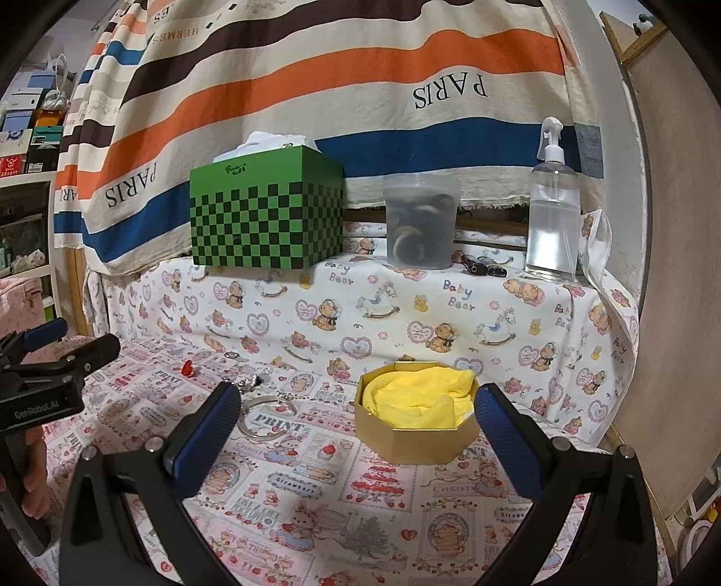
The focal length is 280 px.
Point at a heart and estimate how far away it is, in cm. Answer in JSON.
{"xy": [359, 349], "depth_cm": 31.3}
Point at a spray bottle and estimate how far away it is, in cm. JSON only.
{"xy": [554, 222], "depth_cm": 26.1}
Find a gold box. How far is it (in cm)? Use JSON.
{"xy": [399, 446], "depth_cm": 19.5}
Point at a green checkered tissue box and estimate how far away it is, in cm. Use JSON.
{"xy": [271, 208], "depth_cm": 27.0}
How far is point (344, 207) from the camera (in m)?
0.380
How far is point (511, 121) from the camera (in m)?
0.261
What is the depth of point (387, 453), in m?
0.202
